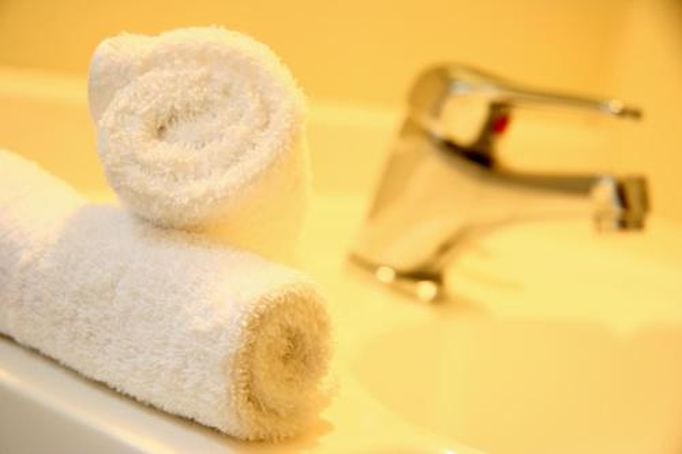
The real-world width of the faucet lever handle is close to 3.8 centimetres.
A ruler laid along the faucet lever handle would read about 11.5 centimetres.
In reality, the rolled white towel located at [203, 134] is 7.3 centimetres wide.
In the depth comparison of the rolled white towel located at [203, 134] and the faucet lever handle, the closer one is the rolled white towel.
